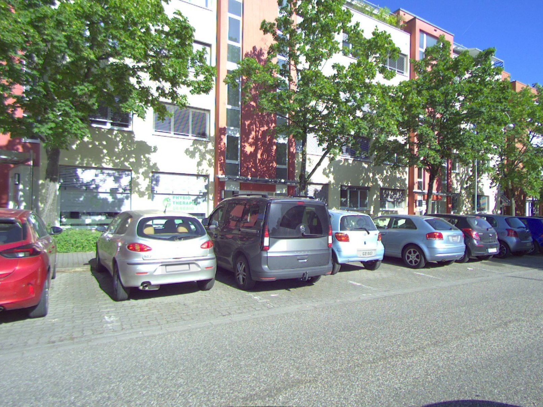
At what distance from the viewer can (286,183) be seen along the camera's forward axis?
1991 centimetres

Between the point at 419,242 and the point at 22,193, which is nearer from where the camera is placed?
the point at 419,242

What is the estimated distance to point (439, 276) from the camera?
7868 millimetres

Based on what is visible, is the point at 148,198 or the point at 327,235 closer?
the point at 327,235

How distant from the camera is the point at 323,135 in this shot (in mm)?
18233

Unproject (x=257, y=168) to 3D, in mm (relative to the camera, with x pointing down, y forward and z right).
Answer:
(-1912, 18794, -798)

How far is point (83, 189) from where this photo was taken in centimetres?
1495

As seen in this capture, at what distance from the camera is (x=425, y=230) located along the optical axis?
29.7ft

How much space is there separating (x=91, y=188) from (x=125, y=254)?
1164 centimetres

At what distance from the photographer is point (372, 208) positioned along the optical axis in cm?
2439

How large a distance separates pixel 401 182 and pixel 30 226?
25346 millimetres

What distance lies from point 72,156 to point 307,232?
12639mm

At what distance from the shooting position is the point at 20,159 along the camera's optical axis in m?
16.9

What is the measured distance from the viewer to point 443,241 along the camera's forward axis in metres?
9.04

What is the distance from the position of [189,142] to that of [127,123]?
3.06 m

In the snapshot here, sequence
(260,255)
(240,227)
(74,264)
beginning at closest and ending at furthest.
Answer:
(260,255) < (240,227) < (74,264)

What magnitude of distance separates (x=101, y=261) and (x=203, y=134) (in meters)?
12.0

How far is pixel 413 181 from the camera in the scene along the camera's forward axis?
1025 inches

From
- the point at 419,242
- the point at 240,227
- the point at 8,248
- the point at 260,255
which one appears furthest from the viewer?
the point at 419,242

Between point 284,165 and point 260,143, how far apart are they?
81.5 inches

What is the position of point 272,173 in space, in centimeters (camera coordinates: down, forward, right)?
(-168, 1925, 2)

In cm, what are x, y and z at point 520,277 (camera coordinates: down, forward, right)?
(169, 798, 589)
